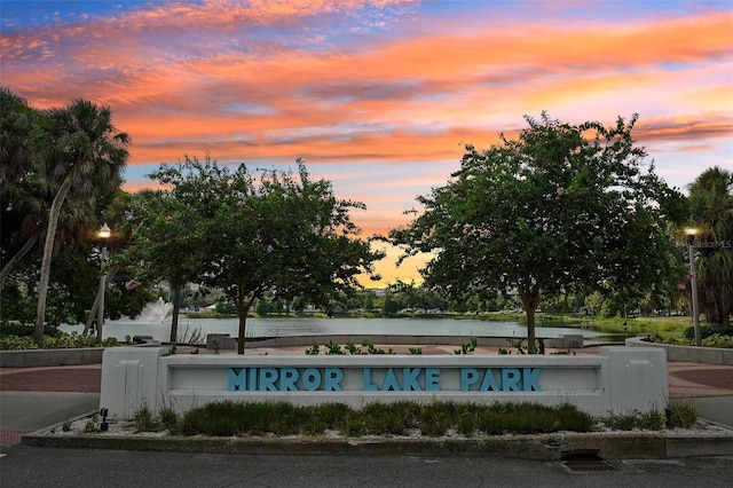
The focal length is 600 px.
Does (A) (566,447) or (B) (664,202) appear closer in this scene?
(A) (566,447)

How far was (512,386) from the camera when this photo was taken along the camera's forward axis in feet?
32.1

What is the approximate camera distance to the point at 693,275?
67.8 feet

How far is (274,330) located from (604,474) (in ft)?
169

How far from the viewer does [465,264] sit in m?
14.2

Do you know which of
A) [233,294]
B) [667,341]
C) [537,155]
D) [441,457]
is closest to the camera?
[441,457]

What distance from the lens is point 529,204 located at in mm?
13492

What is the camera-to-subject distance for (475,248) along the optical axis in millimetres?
13625

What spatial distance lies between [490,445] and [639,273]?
24.0 feet

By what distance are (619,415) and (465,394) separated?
2.40m

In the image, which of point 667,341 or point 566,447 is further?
point 667,341

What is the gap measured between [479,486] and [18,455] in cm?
617

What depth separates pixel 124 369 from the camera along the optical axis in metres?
9.68

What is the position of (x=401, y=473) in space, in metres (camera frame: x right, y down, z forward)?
(0.43, 2.81, 7.33)

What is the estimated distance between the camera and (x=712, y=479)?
719 centimetres

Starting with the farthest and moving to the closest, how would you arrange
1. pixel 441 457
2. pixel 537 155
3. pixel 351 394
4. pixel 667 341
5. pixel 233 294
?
pixel 667 341, pixel 233 294, pixel 537 155, pixel 351 394, pixel 441 457

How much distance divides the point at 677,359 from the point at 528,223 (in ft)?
36.7

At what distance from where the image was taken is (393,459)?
7941 millimetres

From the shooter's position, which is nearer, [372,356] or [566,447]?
[566,447]

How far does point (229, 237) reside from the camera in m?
14.5

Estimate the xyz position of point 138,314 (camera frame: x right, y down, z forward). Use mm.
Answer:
(-14272, 4400, 37469)

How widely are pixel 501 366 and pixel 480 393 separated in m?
0.57

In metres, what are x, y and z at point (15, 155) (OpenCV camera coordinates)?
(-14.37, -3.63, 24.56)
